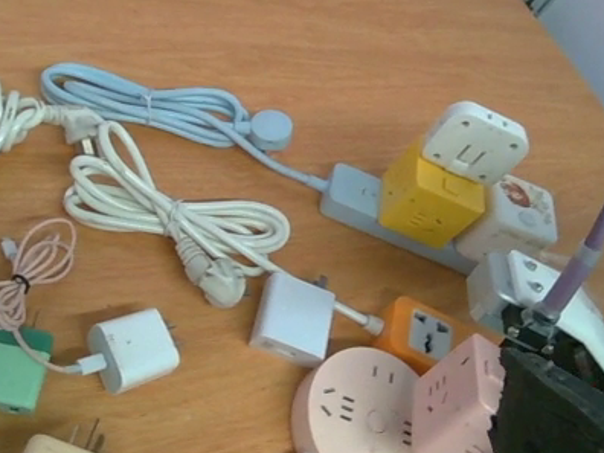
If the arm is centered on the plug located at <136, 346> and needs to be centered on the pink cube located at <459, 394>, does it move left or right in the camera view?
1: right
2: left
1

To avoid crossing, the arm entering from the image's right edge should take which object, the plug located at <136, 346> or the yellow cube located at <429, 203>?
1: the yellow cube
2: the plug
1

If a hand at the photo's centre retreats from the yellow cube located at <429, 203>, does it go right or left?
1: left
2: right
1

To slide the pink cube located at <459, 394> away from the centre of the photo, which side of it should you push on, right or left?
1: left
2: right
1

